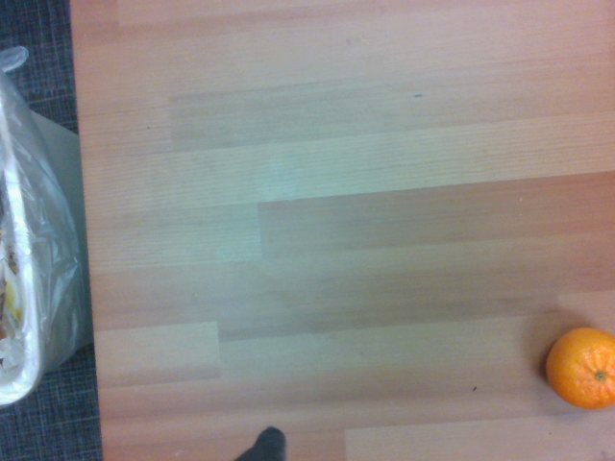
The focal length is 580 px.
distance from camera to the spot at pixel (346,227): 45 centimeters
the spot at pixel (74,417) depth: 117 centimeters
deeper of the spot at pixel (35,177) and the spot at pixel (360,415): the spot at pixel (35,177)
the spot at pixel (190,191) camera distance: 45 centimeters
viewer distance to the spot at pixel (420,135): 45 centimeters
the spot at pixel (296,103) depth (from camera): 45 centimeters
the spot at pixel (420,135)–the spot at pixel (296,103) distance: 10 centimeters
